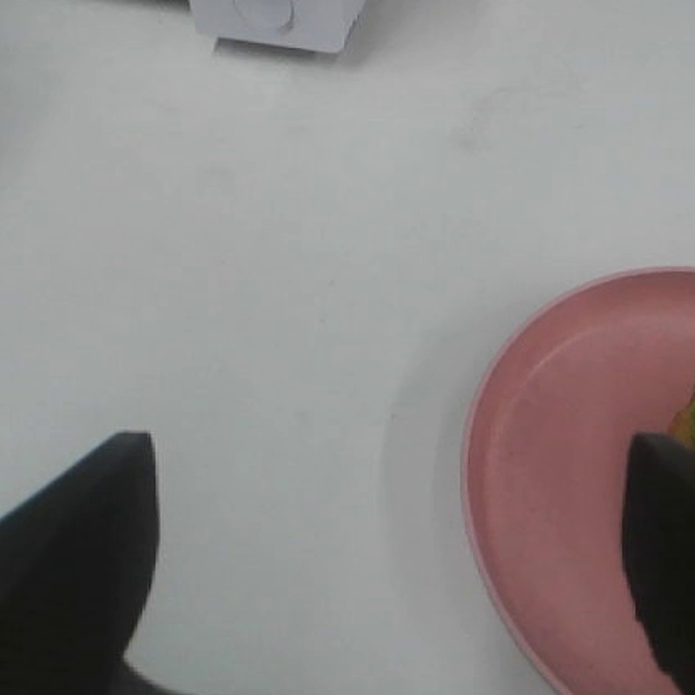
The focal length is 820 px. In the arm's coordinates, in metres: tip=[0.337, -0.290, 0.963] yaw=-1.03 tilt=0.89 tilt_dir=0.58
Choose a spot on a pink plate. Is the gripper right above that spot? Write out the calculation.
Pink plate: at (568, 457)
Spot straight below the gripper: (409, 653)
Offset right in the picture ≈ 0.069 m
Offset up in the picture ≈ 0.075 m
Picture right, in the arm's axes = (cos(yaw), sin(yaw)) = (cos(-1.03), sin(-1.03)) = (0.515, -0.857)
Picture up, in the arm's axes = (-sin(yaw), cos(yaw)) = (0.857, 0.515)
Move = offset right × picture right + offset up × picture up = 0.069 × (0.515, -0.857) + 0.075 × (0.857, 0.515) = (0.100, -0.021) m
New position = tip + move = (0.337, -0.290) + (0.100, -0.021) = (0.437, -0.311) m
Distance to move = √(0.100² + (-0.021)²) = 0.102 m
Lined up (within 0.02 m)? 0.102 ≥ 0.02, so no
